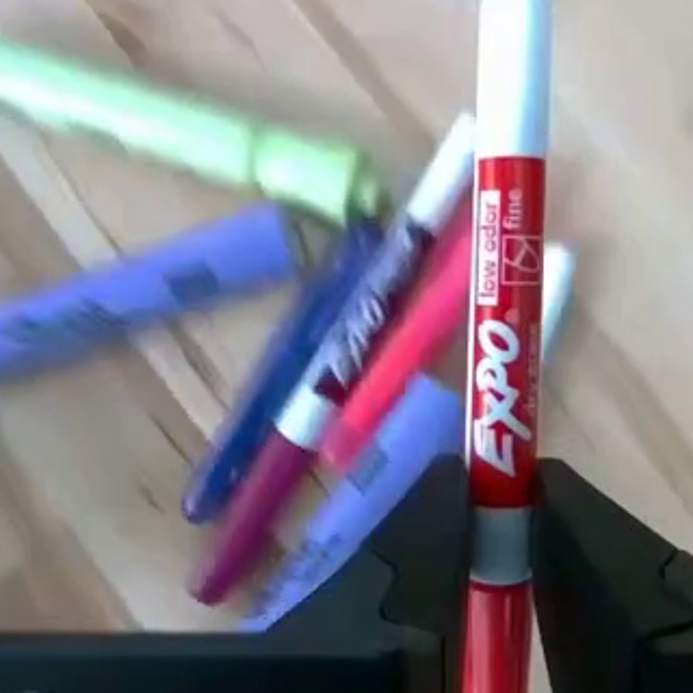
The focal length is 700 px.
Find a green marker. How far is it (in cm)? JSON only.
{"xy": [312, 172], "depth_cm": 17.6}
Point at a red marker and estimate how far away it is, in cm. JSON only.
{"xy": [514, 11], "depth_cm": 9.5}
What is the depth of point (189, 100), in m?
0.187
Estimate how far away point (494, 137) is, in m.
0.094
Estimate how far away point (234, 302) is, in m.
0.187
